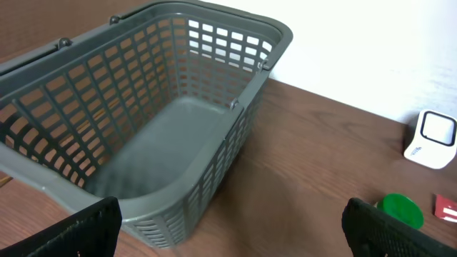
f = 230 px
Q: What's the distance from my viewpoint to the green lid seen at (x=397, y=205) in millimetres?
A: 403 mm
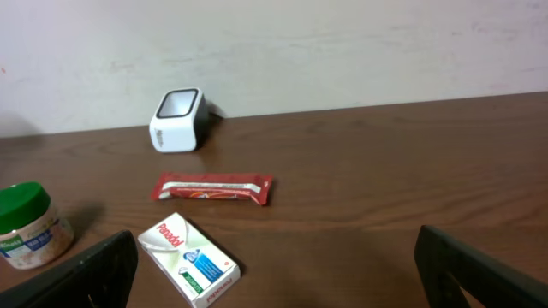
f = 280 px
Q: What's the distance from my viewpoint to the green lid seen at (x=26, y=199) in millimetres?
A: 299 mm
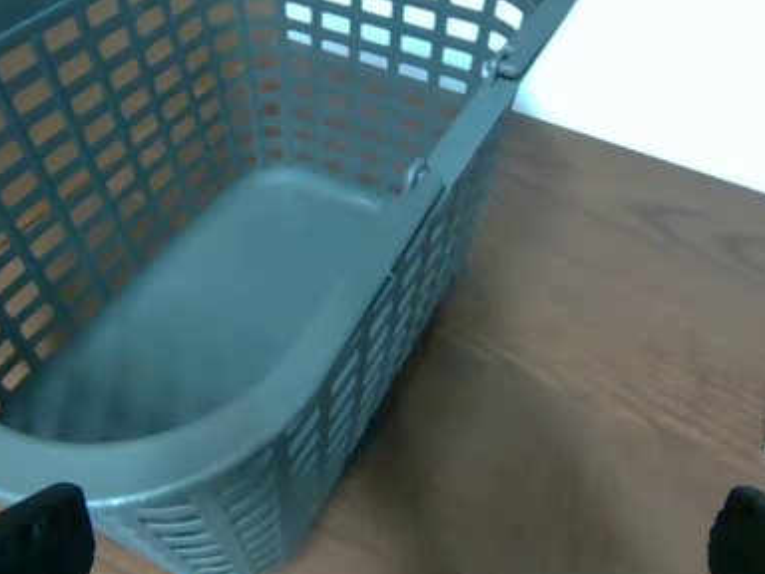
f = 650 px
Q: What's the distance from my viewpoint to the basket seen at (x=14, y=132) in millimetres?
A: 386 mm
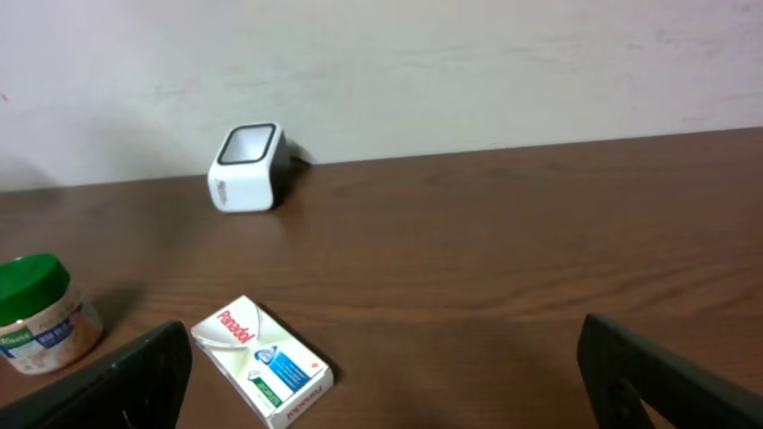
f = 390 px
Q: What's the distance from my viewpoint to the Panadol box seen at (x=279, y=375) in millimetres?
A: 260 mm
